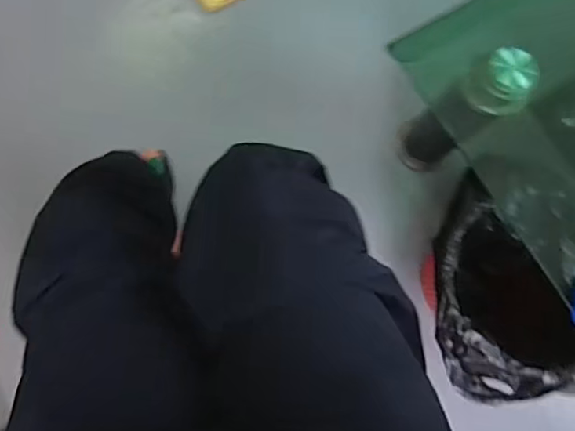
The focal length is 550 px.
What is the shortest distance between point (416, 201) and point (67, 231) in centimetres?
74.2

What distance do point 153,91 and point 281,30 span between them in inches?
12.68

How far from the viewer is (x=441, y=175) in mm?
1085

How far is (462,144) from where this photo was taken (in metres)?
0.897

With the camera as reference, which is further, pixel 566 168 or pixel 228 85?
pixel 228 85

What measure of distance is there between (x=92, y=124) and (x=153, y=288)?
61.1cm

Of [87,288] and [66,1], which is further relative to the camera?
[66,1]

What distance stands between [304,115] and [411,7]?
33.7 centimetres

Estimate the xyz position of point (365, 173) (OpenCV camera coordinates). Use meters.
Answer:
(0.175, -0.102, 1.274)

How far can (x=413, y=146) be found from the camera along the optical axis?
1097 mm

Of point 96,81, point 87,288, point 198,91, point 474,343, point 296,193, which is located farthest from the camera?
point 198,91

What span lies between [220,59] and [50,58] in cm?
36.9

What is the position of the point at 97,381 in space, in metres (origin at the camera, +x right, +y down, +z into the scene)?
(-0.181, 0.154, 0.532)

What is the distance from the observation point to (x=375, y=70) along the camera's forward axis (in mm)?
1246

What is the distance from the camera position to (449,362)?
0.842 m

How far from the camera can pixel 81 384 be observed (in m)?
0.530

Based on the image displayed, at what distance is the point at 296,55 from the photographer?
1.237 metres

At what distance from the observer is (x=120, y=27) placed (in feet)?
3.483

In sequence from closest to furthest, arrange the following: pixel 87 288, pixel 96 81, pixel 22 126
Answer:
pixel 87 288 < pixel 22 126 < pixel 96 81

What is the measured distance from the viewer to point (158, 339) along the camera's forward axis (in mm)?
546

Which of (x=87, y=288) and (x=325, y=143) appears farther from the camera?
(x=325, y=143)

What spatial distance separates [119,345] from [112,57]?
0.710 m

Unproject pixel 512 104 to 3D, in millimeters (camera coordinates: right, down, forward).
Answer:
(305, -155, 759)
